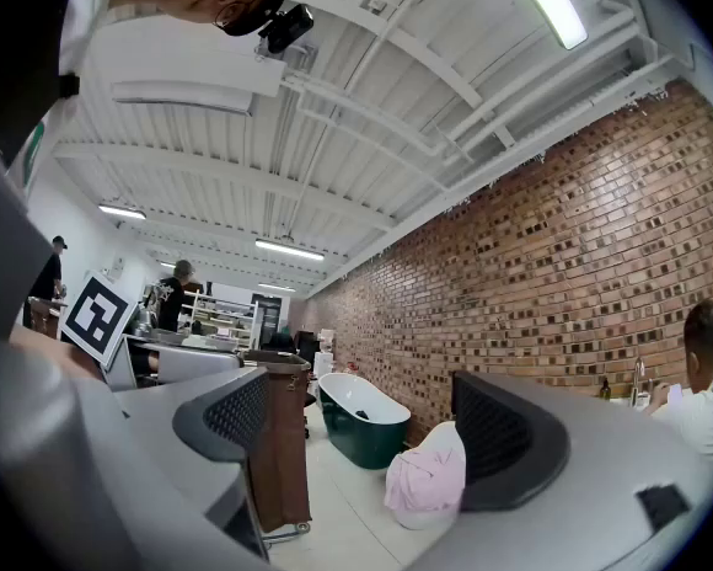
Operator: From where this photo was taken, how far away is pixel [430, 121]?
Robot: 3.9 feet.
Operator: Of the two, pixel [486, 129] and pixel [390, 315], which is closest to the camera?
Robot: Pixel [486, 129].
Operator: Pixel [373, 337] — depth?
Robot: 8.2 feet.
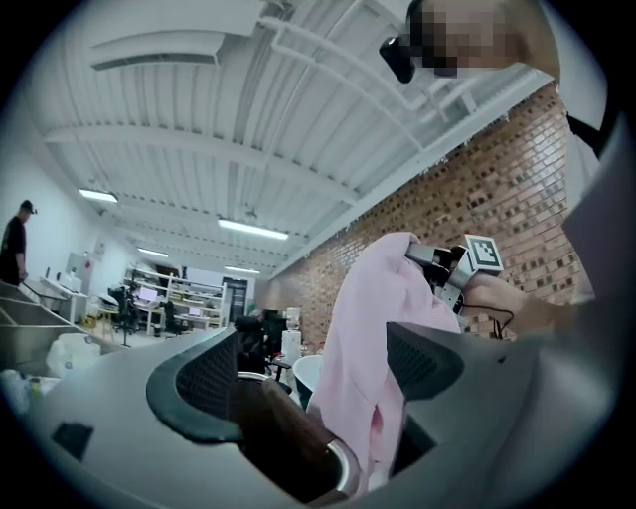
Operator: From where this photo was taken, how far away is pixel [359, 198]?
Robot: 6.9 feet.
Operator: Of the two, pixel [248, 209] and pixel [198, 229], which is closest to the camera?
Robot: Pixel [248, 209].
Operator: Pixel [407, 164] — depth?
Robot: 4.4 feet.
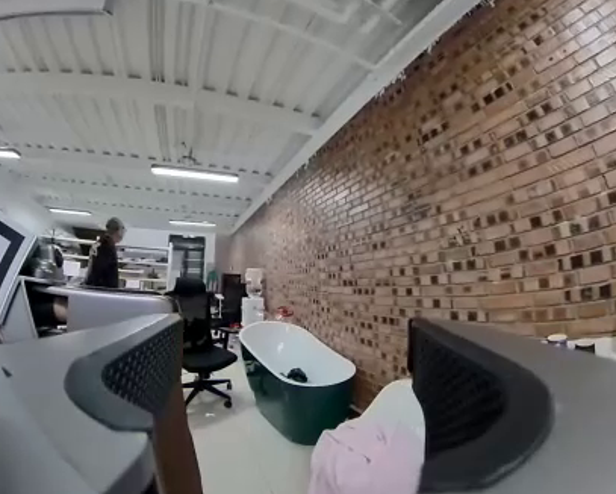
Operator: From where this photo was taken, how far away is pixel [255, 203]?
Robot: 14.6 feet.
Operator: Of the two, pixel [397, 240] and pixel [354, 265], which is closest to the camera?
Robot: Pixel [397, 240].
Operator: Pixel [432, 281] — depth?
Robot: 3.8 feet.
